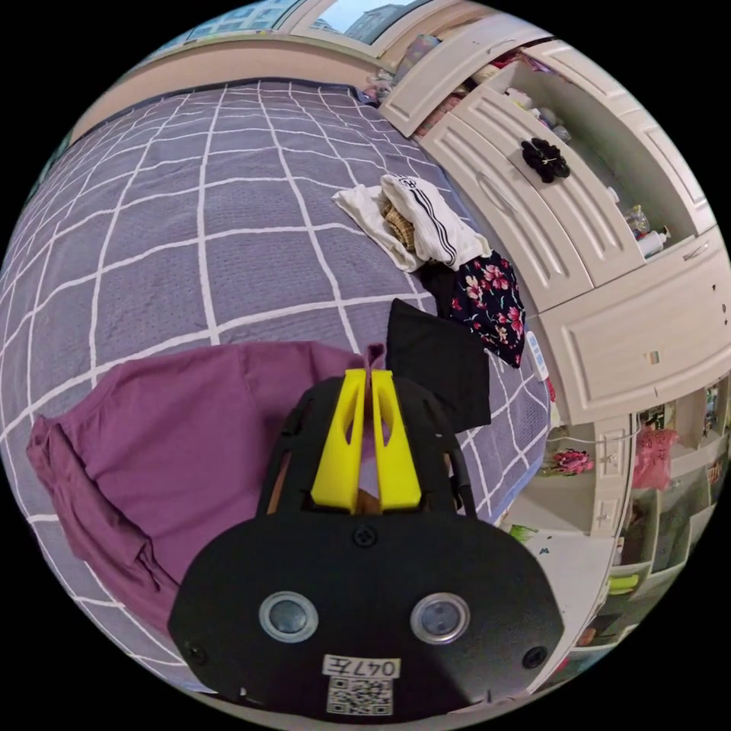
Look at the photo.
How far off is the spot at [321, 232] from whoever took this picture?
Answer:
The camera is separated from the spot at [321, 232] by 334 millimeters.
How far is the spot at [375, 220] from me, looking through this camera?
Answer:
The range from the camera to the spot at [375, 220] is 384 millimeters.
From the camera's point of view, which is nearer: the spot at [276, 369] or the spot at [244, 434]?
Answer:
The nearer to the camera, of the spot at [276, 369] and the spot at [244, 434], is the spot at [244, 434].
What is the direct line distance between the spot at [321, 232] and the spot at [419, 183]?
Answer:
Between the spot at [321, 232] and the spot at [419, 183], the distance is 246 millimeters.
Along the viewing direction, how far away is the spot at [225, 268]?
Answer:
By my estimate, the spot at [225, 268] is 244 millimeters from the camera.
